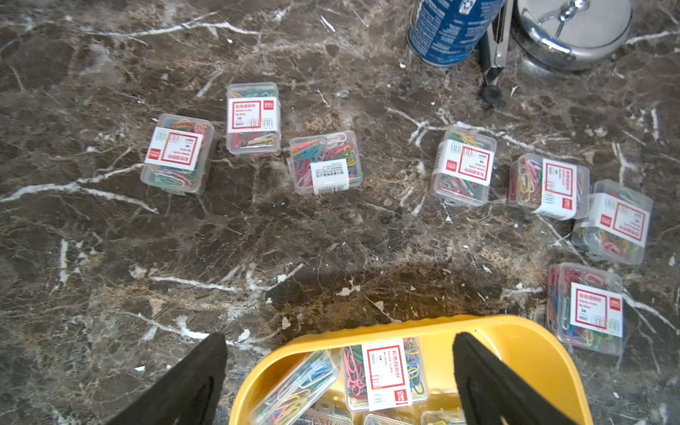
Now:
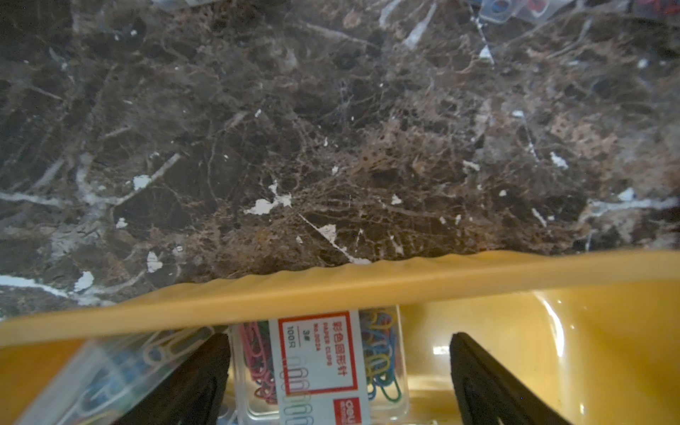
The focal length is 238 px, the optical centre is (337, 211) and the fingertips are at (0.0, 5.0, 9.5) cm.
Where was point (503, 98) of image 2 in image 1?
[458, 239]
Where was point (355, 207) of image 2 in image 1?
[392, 292]
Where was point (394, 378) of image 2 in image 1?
[420, 381]
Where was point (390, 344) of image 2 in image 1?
[417, 363]
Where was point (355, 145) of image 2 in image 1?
[391, 260]
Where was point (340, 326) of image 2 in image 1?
[395, 352]
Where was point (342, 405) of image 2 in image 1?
[398, 393]
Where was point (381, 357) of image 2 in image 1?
[414, 369]
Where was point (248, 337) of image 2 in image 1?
[348, 362]
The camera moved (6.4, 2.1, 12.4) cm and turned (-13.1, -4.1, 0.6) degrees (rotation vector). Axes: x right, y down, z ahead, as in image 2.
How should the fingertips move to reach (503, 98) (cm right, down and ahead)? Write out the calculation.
In image 1: (458, 239)
Lens distortion: small, but non-square pixels can throw off triangulation
Depth ≈ 11.5 cm
Right of the camera ≈ 8.0 cm
Down from the camera ≈ -5.1 cm
From the fingertips = (right, down, depth) − fingertips = (8.0, -5.1, 11.5) − (0.0, 5.0, 9.5) = (8.0, -10.1, 2.0) cm
Between the fingers? no
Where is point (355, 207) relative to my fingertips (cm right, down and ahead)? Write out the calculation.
In image 1: (392, 292)
Lens distortion: small
With the camera's turn undone = (392, 292) rotated by (13.1, 4.1, -0.6) degrees = (408, 235)
Parallax in x = 408 − 355 = 53 px
Pixels from centre = 408 − 337 = 71 px
Depth = (focal length × move right − pixels from centre × move ahead) / parallax = (238 × 6.4 − 71 × 12.4) / 53 = (1523.2 − 880.4) / 53 = 642.8 / 53 = 12.1 cm
Right of the camera = (x − centre x) × depth / focal length = (355 − 337) × 12.1 / 238 = 0.9 cm
Down from the camera = (y − centre y) × depth / focal length = (207 − 211) × 12.1 / 238 = -0.2 cm
From the fingertips = (right, down, depth) − fingertips = (0.9, -0.2, 12.1) − (0.0, 5.0, 9.5) = (0.9, -5.2, 2.6) cm
Between the fingers? no
